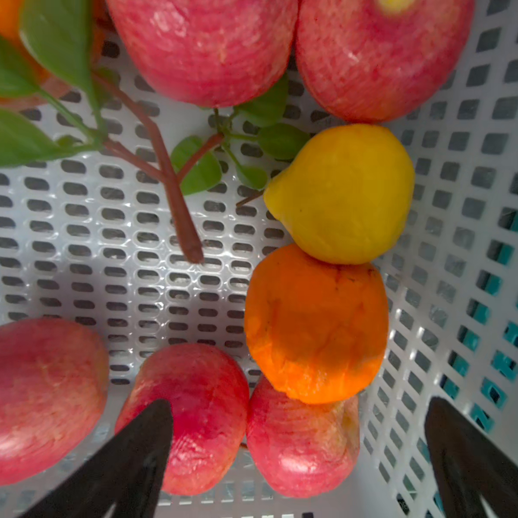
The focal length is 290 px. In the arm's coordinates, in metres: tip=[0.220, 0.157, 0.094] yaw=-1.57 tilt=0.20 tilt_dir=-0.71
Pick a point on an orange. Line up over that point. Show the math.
Orange: pixel (315, 323)
Where the gripper would land: (289, 379)
Offset right in the image ~ 0.010 m
Offset up in the image ~ 0.020 m
Image right, in the arm's axes = (cos(yaw), sin(yaw)) = (cos(-1.57), sin(-1.57)) = (0.001, -1.000)
Image up, in the arm's axes = (-sin(yaw), cos(yaw)) = (1.000, 0.001)
Move = offset right * image right + offset up * image up = 0.010 * (0.001, -1.000) + 0.020 * (1.000, 0.001) = (0.020, -0.010) m
Goal = tip + move = (0.220, 0.157) + (0.020, -0.010) = (0.240, 0.147) m
Distance to move = sqrt(0.020**2 + (-0.010)**2) = 0.022 m
Already lined up (within 0.02 m)? 0.022 >= 0.02, so no
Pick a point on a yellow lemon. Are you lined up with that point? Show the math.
Yellow lemon: pixel (342, 192)
Where the gripper would land: (289, 379)
Offset right in the image ~ 0.020 m
Offset up in the image ~ 0.064 m
Image right, in the arm's axes = (cos(yaw), sin(yaw)) = (cos(-1.57), sin(-1.57)) = (0.001, -1.000)
Image up, in the arm's axes = (-sin(yaw), cos(yaw)) = (1.000, 0.001)
Move = offset right * image right + offset up * image up = 0.020 * (0.001, -1.000) + 0.064 * (1.000, 0.001) = (0.064, -0.020) m
Goal = tip + move = (0.220, 0.157) + (0.064, -0.020) = (0.284, 0.137) m
Distance to move = sqrt(0.064**2 + (-0.020)**2) = 0.067 m
Lined up (within 0.02 m)? 0.067 >= 0.02, so no
